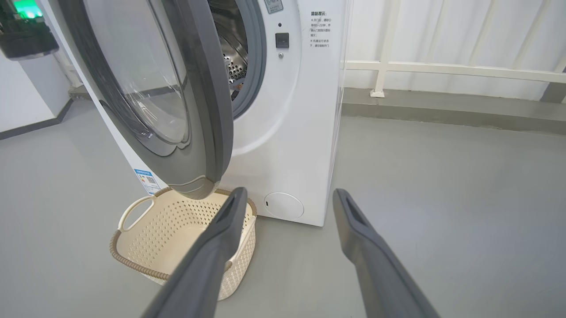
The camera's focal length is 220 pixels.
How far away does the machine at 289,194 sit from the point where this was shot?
Its depth is about 20.7 inches.
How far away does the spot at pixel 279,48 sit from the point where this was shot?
Its depth is about 13.9 inches.
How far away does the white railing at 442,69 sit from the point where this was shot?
Its depth is about 37.7 inches.
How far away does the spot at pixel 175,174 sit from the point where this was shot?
Its depth is about 12.2 inches.
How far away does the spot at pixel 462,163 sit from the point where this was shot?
Its depth is about 29.7 inches.
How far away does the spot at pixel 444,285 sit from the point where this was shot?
Its depth is about 17.5 inches.
